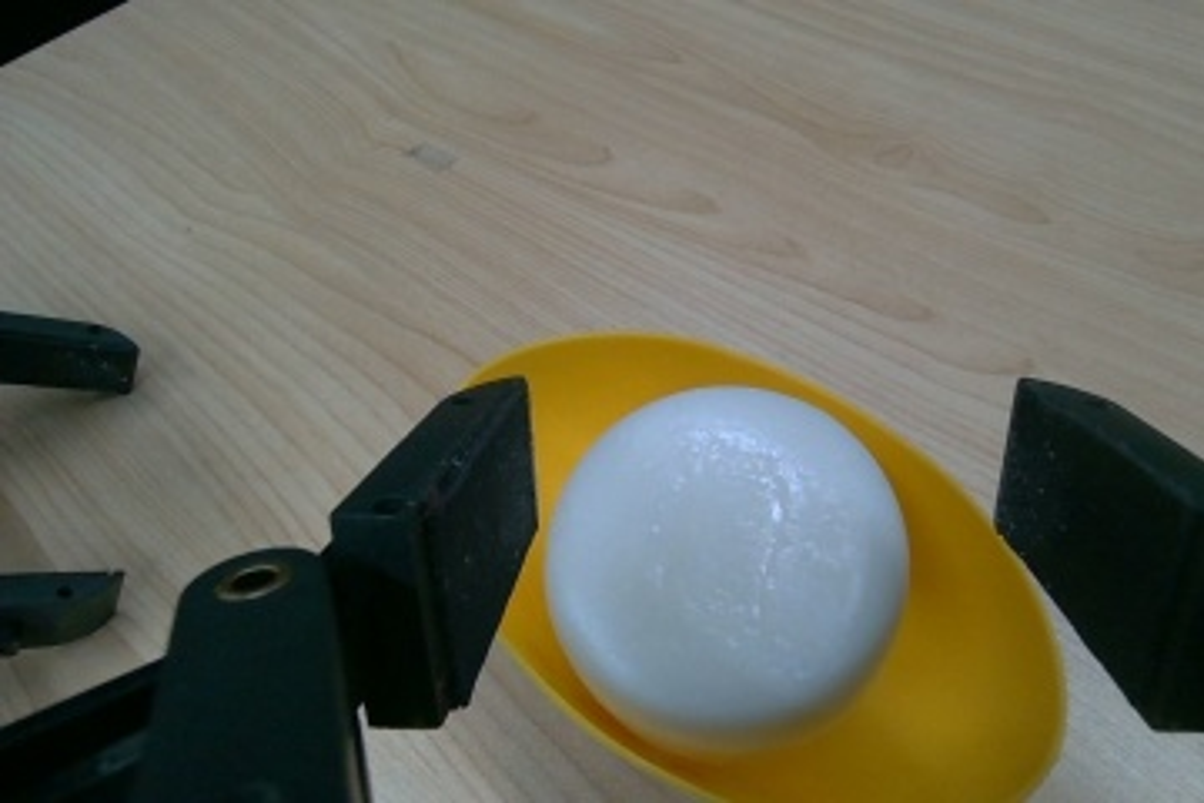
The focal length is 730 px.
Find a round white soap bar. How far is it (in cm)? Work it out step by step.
Position in the image: (727, 543)
Edges: (583, 674), (872, 457)
Apparent size = √((872 − 583)² + (674 − 457)²) = 361 px
Real size ≈ 6.2 cm
Distance from the camera = focal length × real size / apparent size = 730 × 6.2 / 361 = 12.5 cm
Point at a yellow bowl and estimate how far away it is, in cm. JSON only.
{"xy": [948, 731], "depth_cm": 12.4}
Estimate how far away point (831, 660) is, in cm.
11.3
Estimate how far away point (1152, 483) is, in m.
0.073
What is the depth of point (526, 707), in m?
0.171
